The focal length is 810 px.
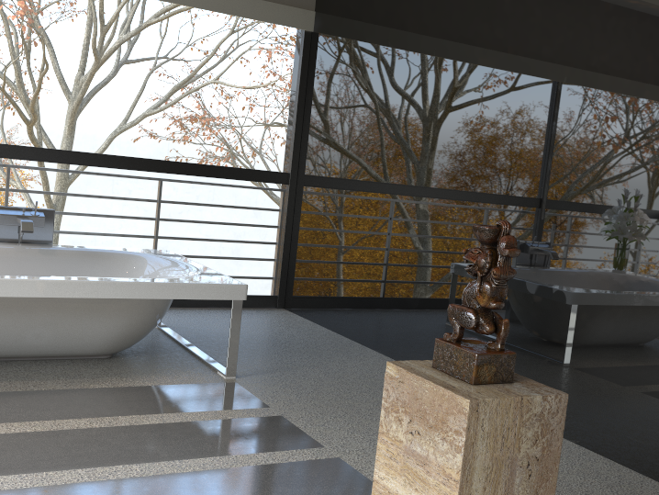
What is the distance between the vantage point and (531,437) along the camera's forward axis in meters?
1.81

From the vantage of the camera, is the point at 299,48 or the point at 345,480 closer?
the point at 345,480

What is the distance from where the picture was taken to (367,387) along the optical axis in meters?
4.40

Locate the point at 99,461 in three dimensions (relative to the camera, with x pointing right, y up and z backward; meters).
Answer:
(-0.84, -0.78, -2.99)

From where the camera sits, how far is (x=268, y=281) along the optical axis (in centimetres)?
845

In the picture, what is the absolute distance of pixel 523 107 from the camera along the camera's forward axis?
4189 mm

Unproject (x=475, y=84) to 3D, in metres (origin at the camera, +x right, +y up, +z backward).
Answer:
(0.82, 0.91, -4.54)

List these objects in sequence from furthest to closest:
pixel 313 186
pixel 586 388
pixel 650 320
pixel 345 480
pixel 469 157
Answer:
1. pixel 313 186
2. pixel 469 157
3. pixel 586 388
4. pixel 650 320
5. pixel 345 480

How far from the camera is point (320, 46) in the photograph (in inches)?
243

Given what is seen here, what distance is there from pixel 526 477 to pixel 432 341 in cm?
297

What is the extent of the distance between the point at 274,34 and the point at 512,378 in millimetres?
7145

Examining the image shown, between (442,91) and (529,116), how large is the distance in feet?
2.57

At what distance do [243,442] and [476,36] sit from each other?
2.60 meters

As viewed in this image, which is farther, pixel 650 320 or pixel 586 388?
pixel 586 388

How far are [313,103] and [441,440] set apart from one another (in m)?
4.73

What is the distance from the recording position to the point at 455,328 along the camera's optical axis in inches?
75.9

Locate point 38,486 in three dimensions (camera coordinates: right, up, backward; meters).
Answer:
(-0.97, -0.79, -2.72)

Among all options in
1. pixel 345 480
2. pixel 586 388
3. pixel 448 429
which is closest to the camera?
pixel 448 429

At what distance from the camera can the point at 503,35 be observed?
4353mm

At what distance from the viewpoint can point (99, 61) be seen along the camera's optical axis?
17127 mm

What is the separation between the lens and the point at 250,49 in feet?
62.7

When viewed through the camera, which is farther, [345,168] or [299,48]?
[299,48]

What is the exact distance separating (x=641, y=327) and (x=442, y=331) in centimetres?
141
